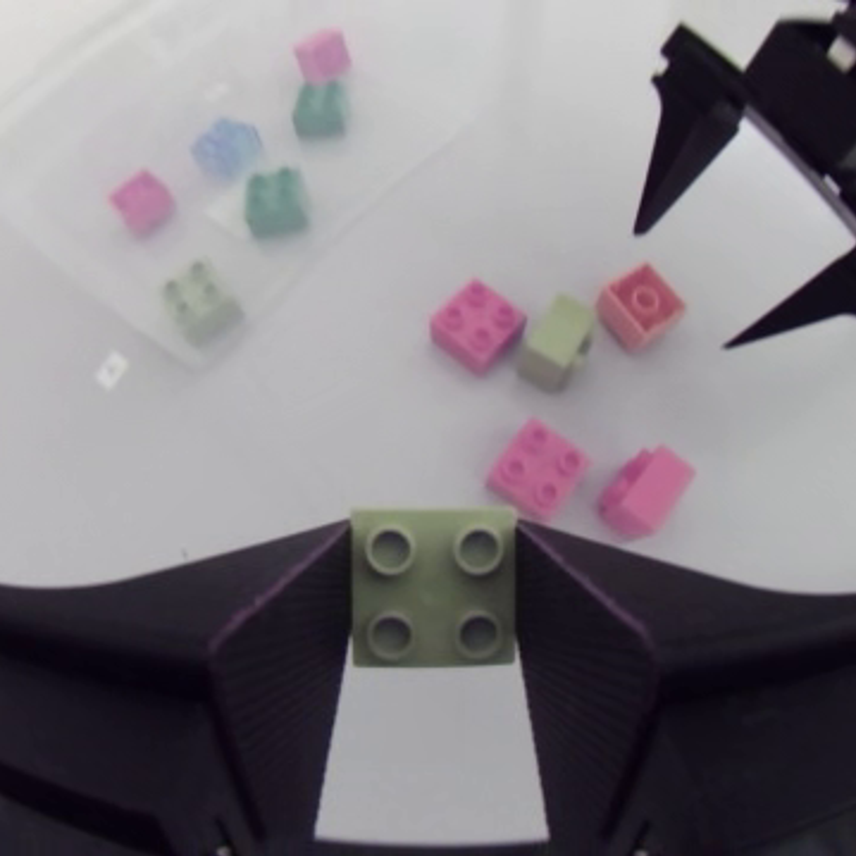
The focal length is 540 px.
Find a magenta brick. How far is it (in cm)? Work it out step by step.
Pixel: (542, 463)
Endpoints: (508, 449), (569, 495)
Size in pixels = √((569 − 508)² + (495 − 449)²) = 76 px
Actual size ≈ 3.1 cm
Depth = focal length × actual size / size in pixels = 540 × 3.1 / 76 = 22.0 cm
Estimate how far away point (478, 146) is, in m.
0.304
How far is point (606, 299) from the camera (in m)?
0.241
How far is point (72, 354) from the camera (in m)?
0.257
